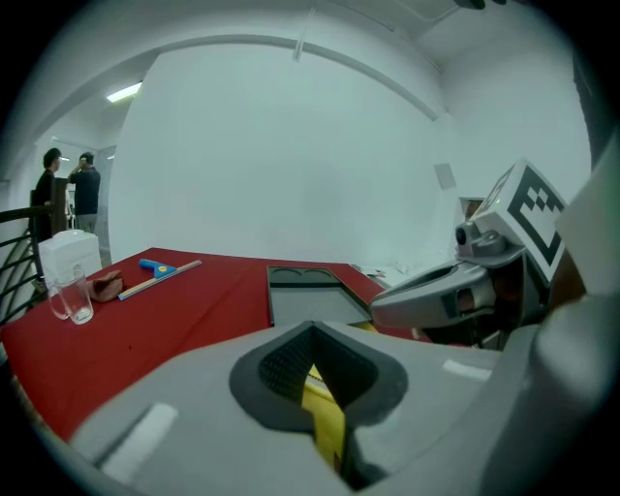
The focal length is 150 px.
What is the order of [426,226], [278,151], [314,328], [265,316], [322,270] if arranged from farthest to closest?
[426,226]
[278,151]
[322,270]
[265,316]
[314,328]

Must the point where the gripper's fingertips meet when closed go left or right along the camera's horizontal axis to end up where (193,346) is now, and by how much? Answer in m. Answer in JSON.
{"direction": "left", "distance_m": 0.216}

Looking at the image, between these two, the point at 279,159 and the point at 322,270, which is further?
the point at 279,159

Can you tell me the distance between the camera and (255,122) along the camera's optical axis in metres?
0.56

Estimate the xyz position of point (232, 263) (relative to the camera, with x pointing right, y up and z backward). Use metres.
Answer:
(-0.340, -0.061, -0.582)

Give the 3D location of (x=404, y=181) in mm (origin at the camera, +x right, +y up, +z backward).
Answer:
(635, 460, -848)

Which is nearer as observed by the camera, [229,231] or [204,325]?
[204,325]

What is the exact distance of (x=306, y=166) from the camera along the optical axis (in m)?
0.67

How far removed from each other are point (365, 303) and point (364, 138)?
2.987ft

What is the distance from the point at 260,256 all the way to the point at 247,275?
0.21m

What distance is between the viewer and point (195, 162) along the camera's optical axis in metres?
0.53

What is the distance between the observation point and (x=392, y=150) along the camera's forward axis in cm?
78.5

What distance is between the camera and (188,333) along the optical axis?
0.21 meters

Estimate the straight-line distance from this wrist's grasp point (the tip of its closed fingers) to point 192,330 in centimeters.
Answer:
28.6

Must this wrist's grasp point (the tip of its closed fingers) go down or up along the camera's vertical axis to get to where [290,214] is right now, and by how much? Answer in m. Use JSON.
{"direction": "up", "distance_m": 0.222}

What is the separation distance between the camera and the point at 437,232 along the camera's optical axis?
1.04m

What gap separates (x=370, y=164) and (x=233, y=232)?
33.07 inches

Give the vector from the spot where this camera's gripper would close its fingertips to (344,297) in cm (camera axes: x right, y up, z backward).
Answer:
(7.6, -7.1, -24.5)

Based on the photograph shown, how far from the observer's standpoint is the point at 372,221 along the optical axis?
82.9cm

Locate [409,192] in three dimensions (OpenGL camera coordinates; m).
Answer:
(0.685, 0.397, -0.875)

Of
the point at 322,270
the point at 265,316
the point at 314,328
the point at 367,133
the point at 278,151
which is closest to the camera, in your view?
the point at 314,328

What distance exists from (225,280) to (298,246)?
15.52 inches

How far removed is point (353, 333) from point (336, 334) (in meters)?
0.01

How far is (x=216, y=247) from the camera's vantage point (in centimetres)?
63.5

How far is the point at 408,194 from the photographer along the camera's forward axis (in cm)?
87.5

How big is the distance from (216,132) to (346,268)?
3.142ft
